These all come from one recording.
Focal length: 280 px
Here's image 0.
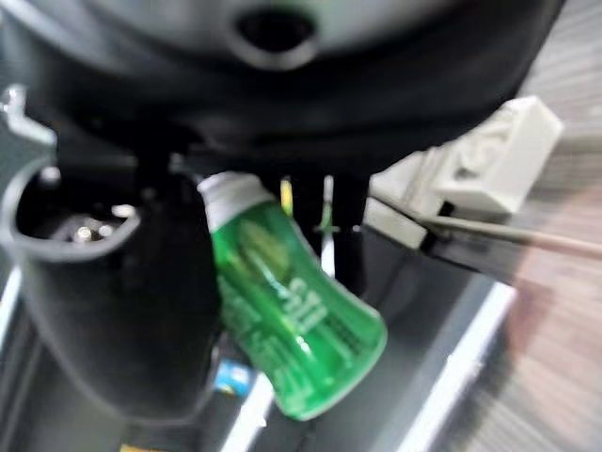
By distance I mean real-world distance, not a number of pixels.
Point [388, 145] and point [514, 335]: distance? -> about 778 mm
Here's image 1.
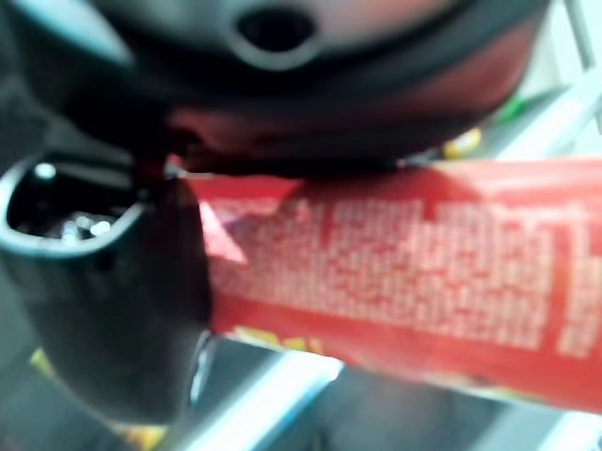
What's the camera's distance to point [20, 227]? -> about 58 mm
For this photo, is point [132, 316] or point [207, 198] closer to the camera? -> point [132, 316]
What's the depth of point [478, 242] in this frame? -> about 65 mm
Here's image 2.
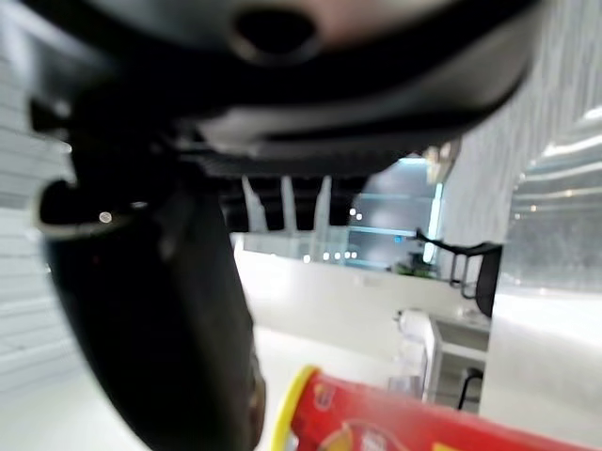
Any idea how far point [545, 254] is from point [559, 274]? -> about 33 mm
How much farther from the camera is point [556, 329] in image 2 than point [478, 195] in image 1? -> 188 mm
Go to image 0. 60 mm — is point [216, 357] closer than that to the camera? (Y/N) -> N
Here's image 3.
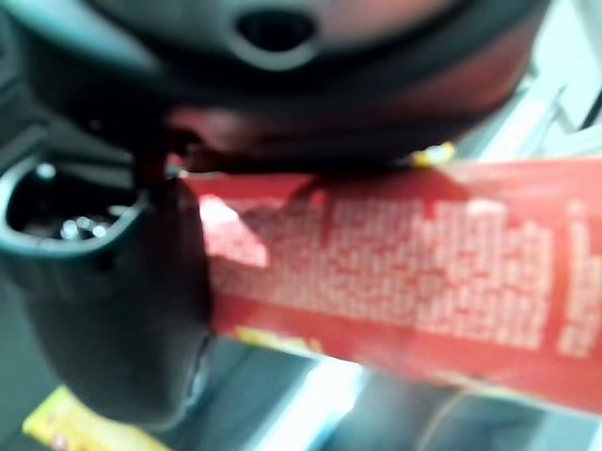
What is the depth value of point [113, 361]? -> about 69 mm
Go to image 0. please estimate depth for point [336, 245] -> about 149 mm
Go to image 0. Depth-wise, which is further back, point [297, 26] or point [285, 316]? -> point [285, 316]
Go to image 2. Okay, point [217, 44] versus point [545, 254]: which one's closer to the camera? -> point [217, 44]
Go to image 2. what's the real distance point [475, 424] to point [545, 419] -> about 192 mm
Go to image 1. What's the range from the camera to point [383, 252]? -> about 72 mm
